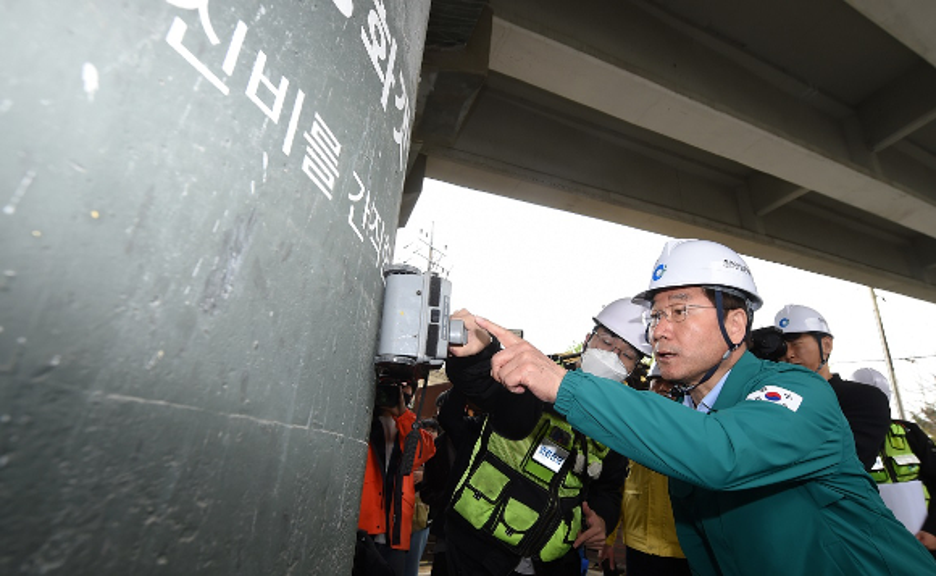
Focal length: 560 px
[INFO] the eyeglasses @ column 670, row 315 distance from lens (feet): 4.3
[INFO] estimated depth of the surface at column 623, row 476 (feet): 6.9
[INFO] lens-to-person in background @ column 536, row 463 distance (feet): 5.5
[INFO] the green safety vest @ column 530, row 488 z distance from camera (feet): 5.3
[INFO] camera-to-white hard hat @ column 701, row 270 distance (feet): 4.4
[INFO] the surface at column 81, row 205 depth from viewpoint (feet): 1.5
